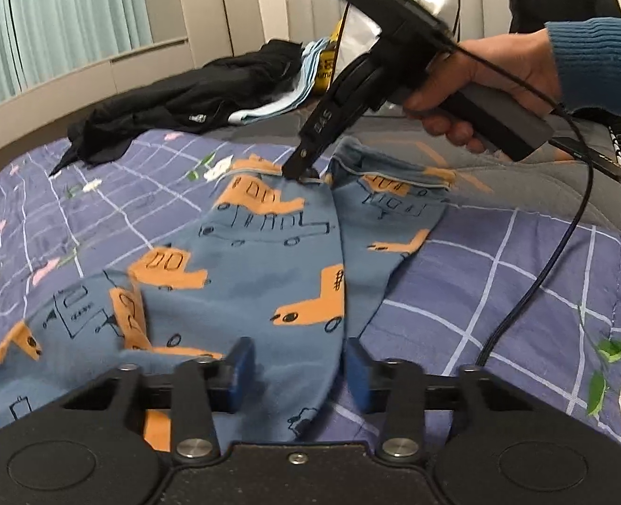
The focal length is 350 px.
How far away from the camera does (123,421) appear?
6.2cm

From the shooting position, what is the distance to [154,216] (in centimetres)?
34.3

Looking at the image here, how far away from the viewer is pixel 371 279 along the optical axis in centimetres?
19.9

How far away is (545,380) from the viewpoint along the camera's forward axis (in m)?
0.134

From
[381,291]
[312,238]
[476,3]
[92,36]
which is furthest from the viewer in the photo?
[92,36]

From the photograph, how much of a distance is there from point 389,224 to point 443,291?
3.20 inches

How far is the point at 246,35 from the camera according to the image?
1.839 meters

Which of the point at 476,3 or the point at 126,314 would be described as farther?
the point at 476,3

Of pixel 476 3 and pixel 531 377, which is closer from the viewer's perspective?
pixel 531 377

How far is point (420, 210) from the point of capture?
26.7 cm

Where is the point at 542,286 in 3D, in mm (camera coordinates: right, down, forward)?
(144, 20, 182)

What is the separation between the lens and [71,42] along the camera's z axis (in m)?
1.421

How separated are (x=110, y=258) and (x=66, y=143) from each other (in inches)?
35.36

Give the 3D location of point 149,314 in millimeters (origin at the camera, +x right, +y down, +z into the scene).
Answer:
(-100, 38, 201)

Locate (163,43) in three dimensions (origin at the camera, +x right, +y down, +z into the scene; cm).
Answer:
(-78.0, -113.8, 153.4)

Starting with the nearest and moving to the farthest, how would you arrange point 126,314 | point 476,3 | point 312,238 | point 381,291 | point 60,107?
point 126,314 → point 381,291 → point 312,238 → point 476,3 → point 60,107

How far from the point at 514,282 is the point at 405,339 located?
0.082m

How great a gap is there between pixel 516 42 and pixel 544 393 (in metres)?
0.211

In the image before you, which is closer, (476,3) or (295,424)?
(295,424)

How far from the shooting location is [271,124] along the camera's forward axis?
2.458 ft

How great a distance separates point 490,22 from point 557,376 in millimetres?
1280

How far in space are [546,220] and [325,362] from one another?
0.665ft

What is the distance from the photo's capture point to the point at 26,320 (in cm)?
16.7
